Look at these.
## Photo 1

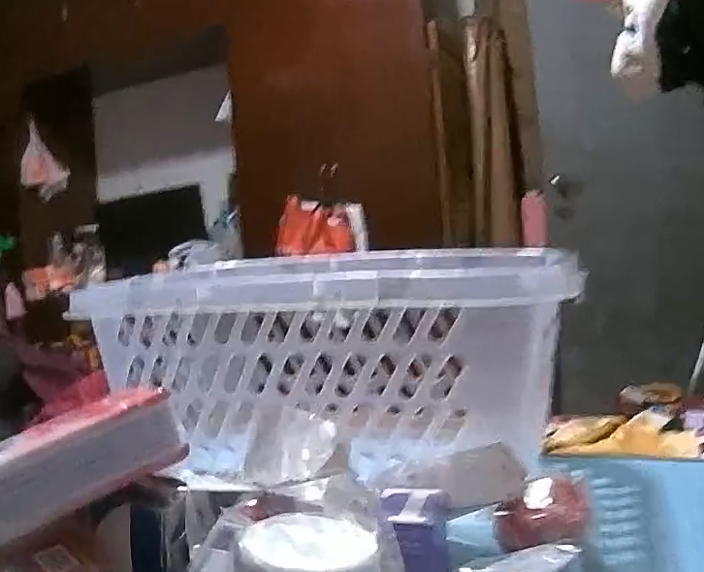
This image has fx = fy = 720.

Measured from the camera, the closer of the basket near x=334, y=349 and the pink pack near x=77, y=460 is the pink pack.
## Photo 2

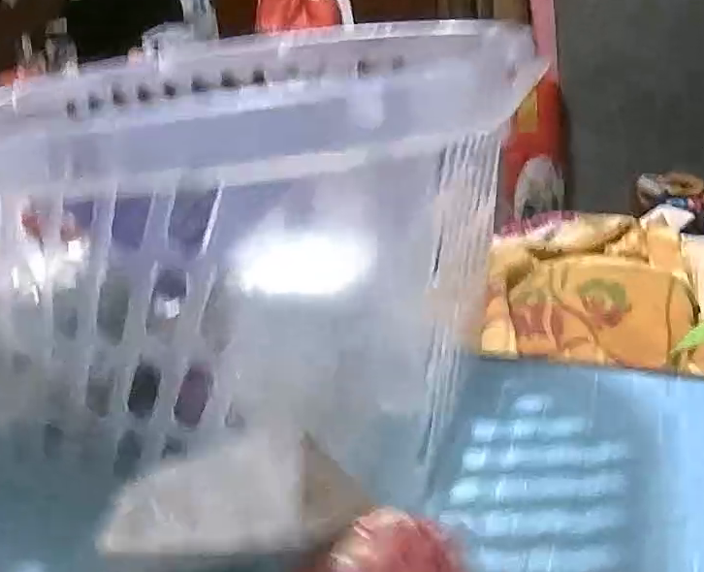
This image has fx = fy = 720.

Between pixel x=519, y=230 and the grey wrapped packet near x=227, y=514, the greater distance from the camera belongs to pixel x=519, y=230.
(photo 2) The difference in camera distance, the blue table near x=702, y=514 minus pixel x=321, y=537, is 58 mm.
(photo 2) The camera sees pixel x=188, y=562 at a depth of 140 mm.
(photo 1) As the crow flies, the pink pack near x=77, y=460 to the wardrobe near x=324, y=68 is 2498 mm.
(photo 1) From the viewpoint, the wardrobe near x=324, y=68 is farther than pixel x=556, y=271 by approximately 2241 mm.
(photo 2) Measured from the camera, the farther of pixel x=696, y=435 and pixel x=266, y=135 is pixel x=696, y=435.
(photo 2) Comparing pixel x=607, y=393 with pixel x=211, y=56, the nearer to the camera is pixel x=607, y=393.
